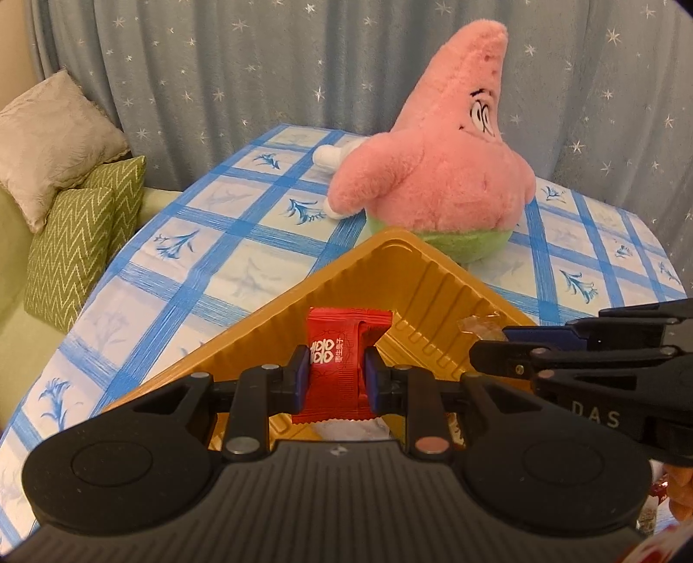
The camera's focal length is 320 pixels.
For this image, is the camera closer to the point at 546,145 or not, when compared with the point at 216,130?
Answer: yep
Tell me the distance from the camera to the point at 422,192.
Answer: The range from the camera to the point at 422,192 is 243 millimetres.
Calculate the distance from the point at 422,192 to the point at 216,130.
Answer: Straight-line distance, the point at 422,192 to the point at 216,130: 663 millimetres.
